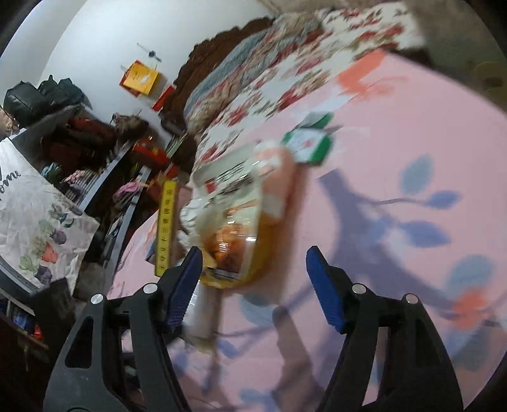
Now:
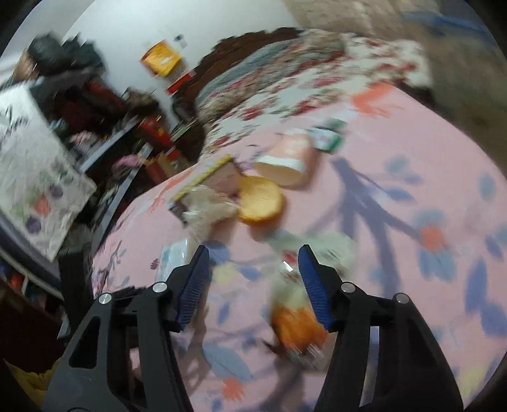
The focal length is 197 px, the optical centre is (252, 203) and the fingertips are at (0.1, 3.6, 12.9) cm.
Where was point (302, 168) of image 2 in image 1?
[275, 207]
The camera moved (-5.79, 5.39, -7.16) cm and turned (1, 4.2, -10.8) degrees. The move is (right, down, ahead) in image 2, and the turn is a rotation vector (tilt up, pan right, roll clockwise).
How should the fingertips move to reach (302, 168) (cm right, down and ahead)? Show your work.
Match in image 1: (275, 207)
Lens distortion: small
Corrected for the turn = (275, 207) rotated by (-1, -4.2, 10.8) degrees = (259, 213)
Shift in y = 213 - 168 = 45 px
Pixels from centre = 213 - 203 = 10 px
Depth = (focal length × move down - pixels from centre × move ahead) / shift = (197 × 5.39 - 10 × (-7.16)) / 45 = (1061.83 - (-71.6)) / 45 = 1133.43 / 45 = 25.2 cm
Right of the camera ≈ 6.5 cm
Down from the camera ≈ -4.7 cm
Offset = (right, down, depth) - fingertips = (6.5, -4.7, 25.2) - (0.1, 3.6, 12.9) = (6.4, -8.3, 12.3) cm
Would the fingertips close on that exact spot? no
